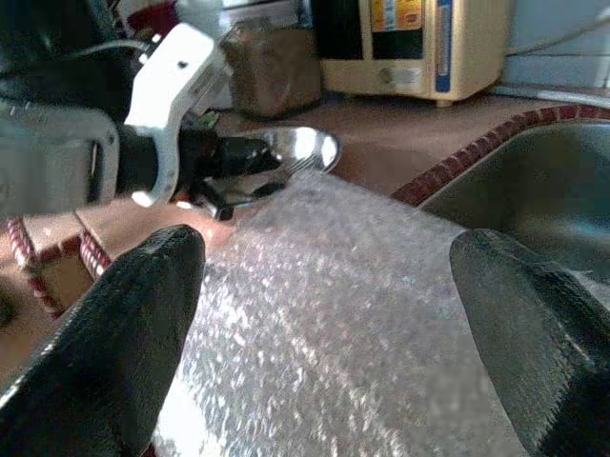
Tell me how far into the scene the spot at 298,203 sits, measured from the camera. Reply in plain English.
Answer:
It's about 9.7 inches away.
The spot at 483,174 or the spot at 4,153: which one is nearer the camera? Reply in plain English.
Answer:
the spot at 4,153
delta depth the spot at 433,87 vs the spot at 196,289? Reply in plain English.
Answer:
Estimated 13.7 inches.
Judge whether the spot at 413,307 lies more than 10 inches away from the camera.
Answer:
No.
Looking at this photo, what's the depth of the spot at 349,218? Reply in plain English.
Answer:
It's about 8.9 inches away.
Tell me how far it is between the spot at 298,203 and the spot at 4,153. Reply in plain English.
Answer:
roughly 6.2 inches
